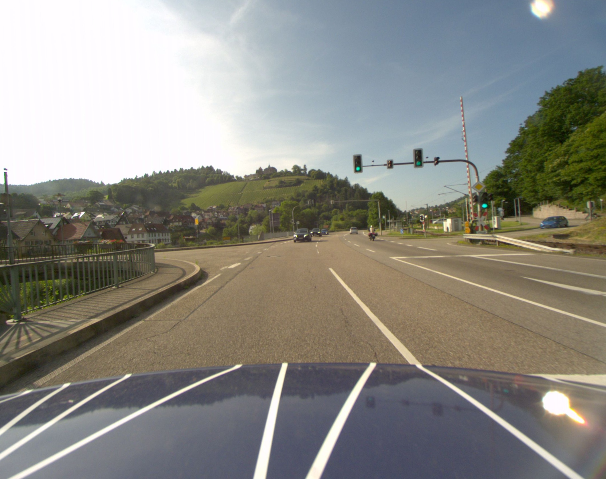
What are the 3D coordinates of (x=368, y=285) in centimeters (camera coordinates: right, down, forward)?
(206, 147, 858)

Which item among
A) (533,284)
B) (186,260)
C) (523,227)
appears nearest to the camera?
(533,284)

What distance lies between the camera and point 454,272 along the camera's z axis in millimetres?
10784

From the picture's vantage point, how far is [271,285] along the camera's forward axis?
7875mm

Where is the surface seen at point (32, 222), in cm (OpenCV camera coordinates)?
(-7090, -443, 6307)

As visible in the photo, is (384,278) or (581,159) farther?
(581,159)

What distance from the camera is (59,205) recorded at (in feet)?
64.6

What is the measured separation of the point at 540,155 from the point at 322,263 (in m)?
74.2

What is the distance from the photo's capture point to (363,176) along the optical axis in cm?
1936

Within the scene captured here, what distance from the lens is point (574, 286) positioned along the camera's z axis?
8.02m

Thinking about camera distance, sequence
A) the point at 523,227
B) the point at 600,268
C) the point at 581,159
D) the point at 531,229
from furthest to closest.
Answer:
1. the point at 581,159
2. the point at 523,227
3. the point at 531,229
4. the point at 600,268

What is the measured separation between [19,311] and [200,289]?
386 centimetres

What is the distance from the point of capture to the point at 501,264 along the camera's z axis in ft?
40.6

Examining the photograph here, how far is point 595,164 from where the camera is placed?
162 ft

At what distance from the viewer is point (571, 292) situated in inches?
283

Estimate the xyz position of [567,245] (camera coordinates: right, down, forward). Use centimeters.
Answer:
(2172, 43, 2323)

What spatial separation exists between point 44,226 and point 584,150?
119 metres

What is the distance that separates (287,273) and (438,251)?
1418 centimetres

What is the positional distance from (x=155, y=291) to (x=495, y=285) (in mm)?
9756

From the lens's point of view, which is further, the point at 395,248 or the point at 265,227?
the point at 265,227

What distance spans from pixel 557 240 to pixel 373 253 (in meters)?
17.8

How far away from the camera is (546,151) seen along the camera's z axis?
6045cm
